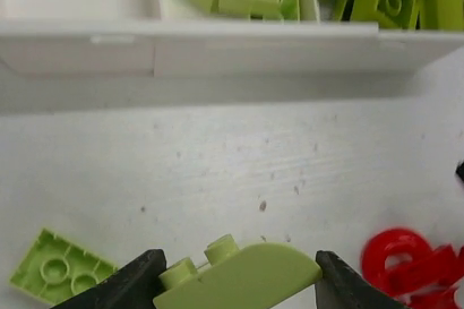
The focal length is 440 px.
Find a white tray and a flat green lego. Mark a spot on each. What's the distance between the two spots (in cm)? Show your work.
White tray: at (206, 50), depth ≈ 22.7 cm
Flat green lego: at (62, 267), depth ≈ 21.6 cm
Gap across the image ≈ 13.0 cm
Depth gap = 22.7 - 21.6 = 1.1 cm
Straight-line distance = √(gap across the image² + depth gap²) = √(13.0² + 1.1²) = 13.0 cm
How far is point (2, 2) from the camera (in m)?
0.23
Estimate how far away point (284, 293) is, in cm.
12.9
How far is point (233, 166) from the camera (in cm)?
26.7
